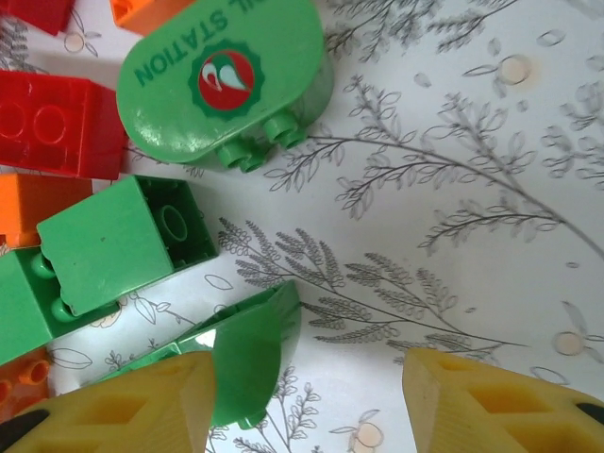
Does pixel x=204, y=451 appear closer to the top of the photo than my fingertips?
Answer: no
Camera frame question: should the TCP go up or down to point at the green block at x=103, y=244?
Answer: up
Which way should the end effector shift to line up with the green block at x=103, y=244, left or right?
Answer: left
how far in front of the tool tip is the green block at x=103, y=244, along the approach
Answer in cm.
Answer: about 2.8 centimetres
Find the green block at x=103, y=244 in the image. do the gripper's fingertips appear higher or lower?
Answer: lower
